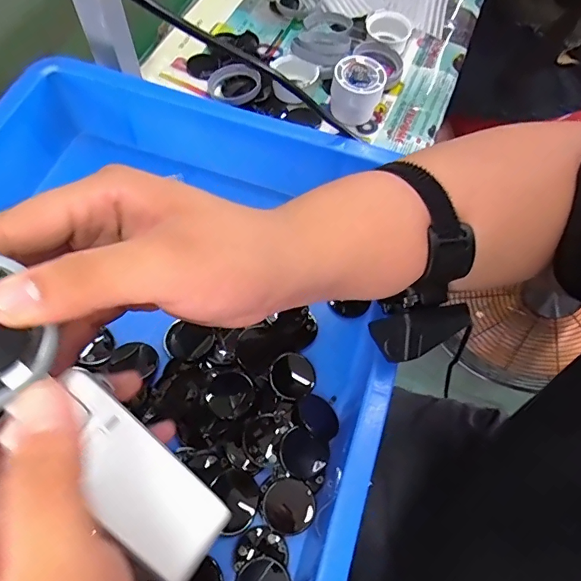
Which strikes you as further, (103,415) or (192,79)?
(192,79)

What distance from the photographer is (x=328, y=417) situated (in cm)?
36.8

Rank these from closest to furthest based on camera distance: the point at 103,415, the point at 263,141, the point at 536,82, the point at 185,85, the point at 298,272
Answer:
the point at 103,415 → the point at 298,272 → the point at 263,141 → the point at 185,85 → the point at 536,82

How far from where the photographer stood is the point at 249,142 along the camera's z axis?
432mm

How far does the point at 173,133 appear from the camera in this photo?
45.0 centimetres

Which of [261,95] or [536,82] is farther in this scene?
[536,82]

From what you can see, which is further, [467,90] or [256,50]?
[467,90]

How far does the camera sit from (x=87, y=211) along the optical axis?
0.195 m

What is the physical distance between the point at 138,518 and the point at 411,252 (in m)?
0.193

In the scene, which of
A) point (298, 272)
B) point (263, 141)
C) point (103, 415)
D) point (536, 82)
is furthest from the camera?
point (536, 82)

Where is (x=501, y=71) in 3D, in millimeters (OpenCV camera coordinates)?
(377, -392, 840)

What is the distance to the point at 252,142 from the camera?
0.431 meters

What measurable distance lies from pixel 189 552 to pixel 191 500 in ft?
0.072

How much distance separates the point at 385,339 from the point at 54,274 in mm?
200

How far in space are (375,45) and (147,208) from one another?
48.7cm

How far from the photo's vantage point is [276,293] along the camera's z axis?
22.3cm

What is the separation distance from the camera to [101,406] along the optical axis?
200 mm

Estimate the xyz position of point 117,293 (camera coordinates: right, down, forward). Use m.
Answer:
(-0.064, 0.001, 0.173)

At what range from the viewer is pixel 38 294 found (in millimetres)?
166

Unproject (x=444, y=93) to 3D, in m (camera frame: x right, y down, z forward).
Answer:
(0.179, -0.229, 0.547)

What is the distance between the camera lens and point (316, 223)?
0.823ft

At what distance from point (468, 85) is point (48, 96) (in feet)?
2.476

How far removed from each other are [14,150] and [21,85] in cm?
5.6
